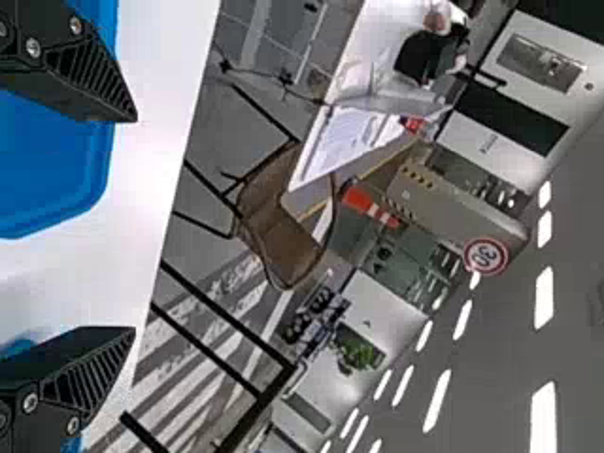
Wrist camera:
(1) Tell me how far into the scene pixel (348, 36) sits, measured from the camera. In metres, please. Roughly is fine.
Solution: 0.9
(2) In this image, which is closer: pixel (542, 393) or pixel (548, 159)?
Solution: pixel (542, 393)
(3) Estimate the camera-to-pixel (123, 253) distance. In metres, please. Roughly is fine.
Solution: 0.5
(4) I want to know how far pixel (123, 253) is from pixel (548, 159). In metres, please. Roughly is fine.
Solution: 9.7
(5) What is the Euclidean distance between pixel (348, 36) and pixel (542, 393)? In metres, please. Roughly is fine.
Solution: 3.9
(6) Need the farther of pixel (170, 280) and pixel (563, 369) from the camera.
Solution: pixel (563, 369)
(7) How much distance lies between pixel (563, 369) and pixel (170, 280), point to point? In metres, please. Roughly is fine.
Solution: 3.4
